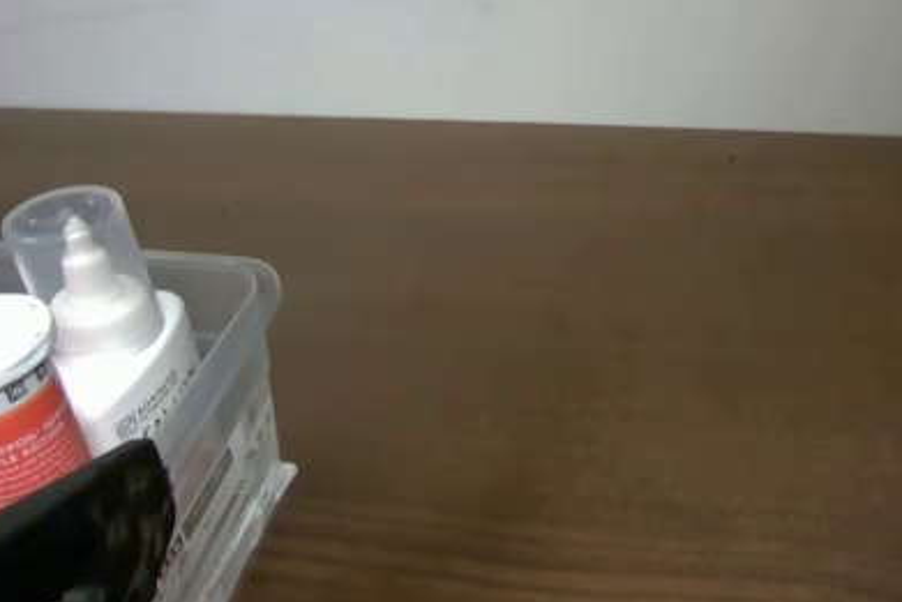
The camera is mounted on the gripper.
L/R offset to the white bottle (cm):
left 12
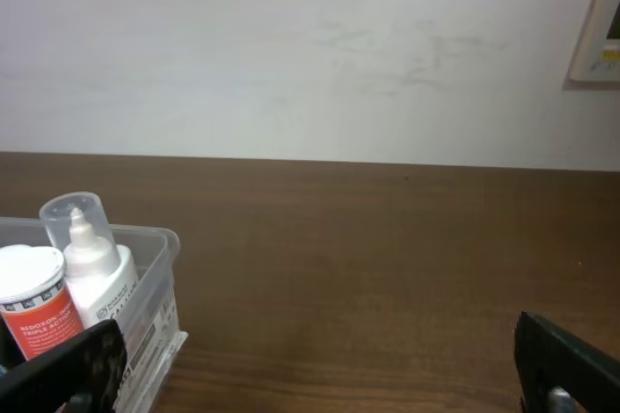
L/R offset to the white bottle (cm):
left 12
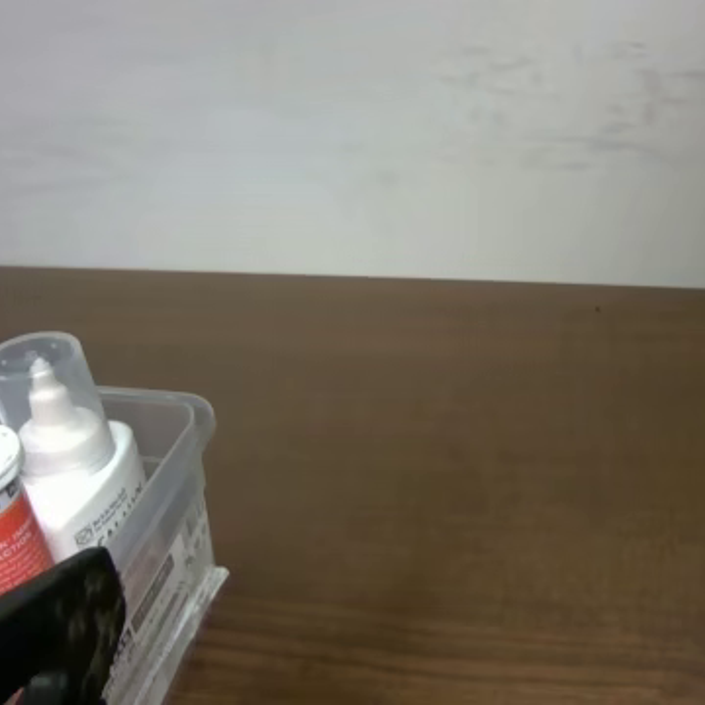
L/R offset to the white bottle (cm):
left 12
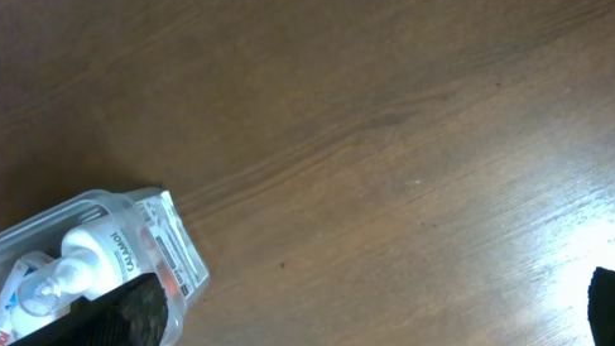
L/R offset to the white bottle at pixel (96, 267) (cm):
left 20
